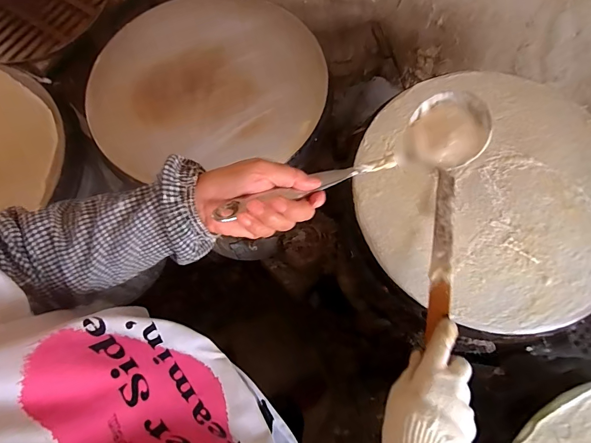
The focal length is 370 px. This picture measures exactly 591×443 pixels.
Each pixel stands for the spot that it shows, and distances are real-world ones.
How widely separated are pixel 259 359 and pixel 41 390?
119.1cm

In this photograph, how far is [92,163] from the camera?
58.4cm

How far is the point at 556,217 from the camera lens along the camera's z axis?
52.3 centimetres

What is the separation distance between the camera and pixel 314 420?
1.325m

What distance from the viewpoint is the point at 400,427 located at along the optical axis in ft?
1.203

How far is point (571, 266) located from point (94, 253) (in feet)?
1.915

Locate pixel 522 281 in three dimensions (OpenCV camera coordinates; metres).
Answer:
(0.302, 0.080, 0.499)

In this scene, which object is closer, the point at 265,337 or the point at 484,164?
the point at 484,164

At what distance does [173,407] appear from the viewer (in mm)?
318

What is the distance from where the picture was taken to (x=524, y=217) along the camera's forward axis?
0.523 metres

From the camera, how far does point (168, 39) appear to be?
0.640 meters

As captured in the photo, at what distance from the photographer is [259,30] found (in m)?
0.635

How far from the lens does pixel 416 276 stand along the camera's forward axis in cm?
51.0

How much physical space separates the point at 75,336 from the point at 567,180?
0.635 meters

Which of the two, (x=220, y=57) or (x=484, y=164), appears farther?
(x=220, y=57)

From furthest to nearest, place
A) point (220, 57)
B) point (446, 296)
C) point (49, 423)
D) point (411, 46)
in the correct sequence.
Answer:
point (411, 46)
point (220, 57)
point (446, 296)
point (49, 423)

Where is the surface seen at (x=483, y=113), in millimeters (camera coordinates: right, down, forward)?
(219, -127, 438)

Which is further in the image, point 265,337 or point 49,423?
point 265,337

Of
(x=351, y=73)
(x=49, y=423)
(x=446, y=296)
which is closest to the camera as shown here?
(x=49, y=423)

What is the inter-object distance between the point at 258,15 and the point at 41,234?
0.516 meters

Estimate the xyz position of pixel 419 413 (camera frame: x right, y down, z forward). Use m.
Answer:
(0.121, 0.188, 0.364)

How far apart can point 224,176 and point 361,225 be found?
0.865 feet

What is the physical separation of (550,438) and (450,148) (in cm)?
36.4
